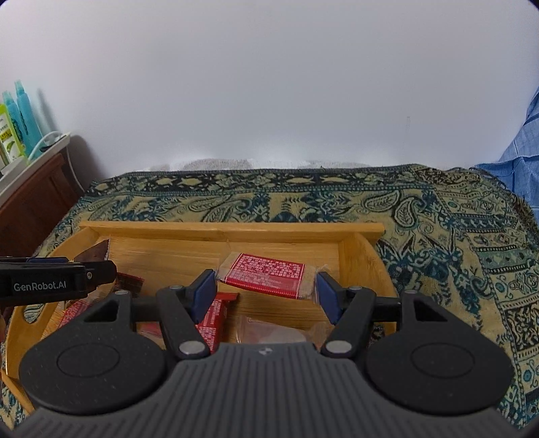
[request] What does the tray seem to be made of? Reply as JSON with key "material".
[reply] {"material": "wood"}
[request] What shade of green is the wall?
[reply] It's not green, it's white.
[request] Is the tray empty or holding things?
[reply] The tray is holding several items.
[request] how far between the item at [266, 275] and the paisley cloth at [455, 236]
[reply] 0.223 m
[request] Work out which of the paisley cloth at [455, 236] and the item at [266, 275] is closer to the camera.
[reply] the item at [266, 275]
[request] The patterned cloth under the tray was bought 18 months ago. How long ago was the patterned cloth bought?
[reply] 18 months ago
[request] Measure longest side of the item at [266, 275].
[reply] 0.044 m
